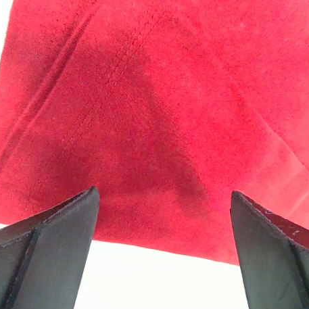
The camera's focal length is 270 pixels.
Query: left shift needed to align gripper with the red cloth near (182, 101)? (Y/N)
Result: N
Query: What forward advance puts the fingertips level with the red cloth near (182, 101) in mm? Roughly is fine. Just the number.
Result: 45
